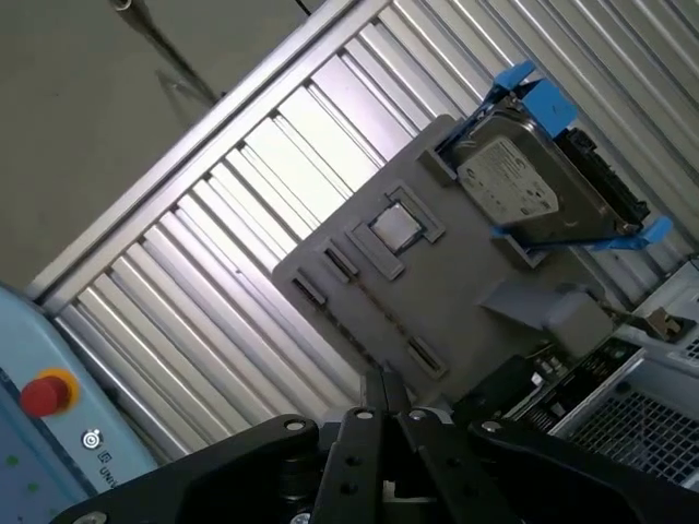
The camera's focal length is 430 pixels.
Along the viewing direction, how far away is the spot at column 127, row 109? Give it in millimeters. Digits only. 1025
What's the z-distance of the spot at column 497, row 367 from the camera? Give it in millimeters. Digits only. 375
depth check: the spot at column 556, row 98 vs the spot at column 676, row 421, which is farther spot at column 676, row 421
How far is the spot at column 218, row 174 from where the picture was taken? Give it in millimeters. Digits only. 371
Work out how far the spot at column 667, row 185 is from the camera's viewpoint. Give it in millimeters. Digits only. 379
